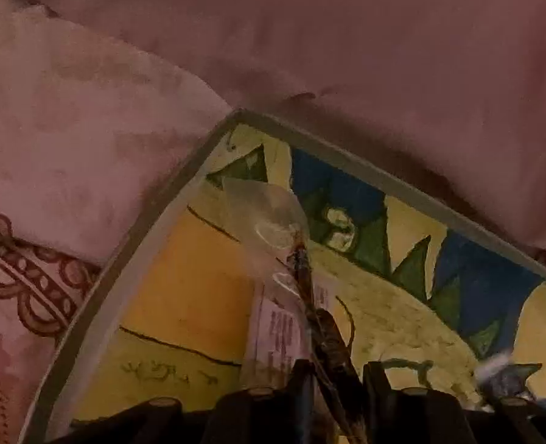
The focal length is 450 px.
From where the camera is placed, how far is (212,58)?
401 mm

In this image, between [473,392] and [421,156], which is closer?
[473,392]

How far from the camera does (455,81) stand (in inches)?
16.22

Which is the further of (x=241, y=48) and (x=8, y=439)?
(x=241, y=48)

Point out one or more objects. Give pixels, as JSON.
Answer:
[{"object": "clear-wrapped snack", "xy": [324, 328]}]

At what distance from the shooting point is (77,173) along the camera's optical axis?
226mm

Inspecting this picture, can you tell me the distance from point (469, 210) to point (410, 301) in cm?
19.6

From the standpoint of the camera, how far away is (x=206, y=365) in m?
0.20

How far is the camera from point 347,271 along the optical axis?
27.9cm

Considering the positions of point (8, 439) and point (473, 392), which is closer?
point (8, 439)

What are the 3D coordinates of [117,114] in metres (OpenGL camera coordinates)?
(-0.100, 0.069, -0.272)

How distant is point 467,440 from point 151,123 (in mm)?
256

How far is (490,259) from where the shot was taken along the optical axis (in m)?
0.32

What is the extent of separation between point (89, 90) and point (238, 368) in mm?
204

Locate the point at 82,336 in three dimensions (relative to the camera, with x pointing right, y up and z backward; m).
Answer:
(-0.078, -0.044, -0.167)

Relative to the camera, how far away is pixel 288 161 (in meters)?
0.31

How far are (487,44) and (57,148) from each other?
0.39 m

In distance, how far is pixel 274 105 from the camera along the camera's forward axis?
15.44 inches
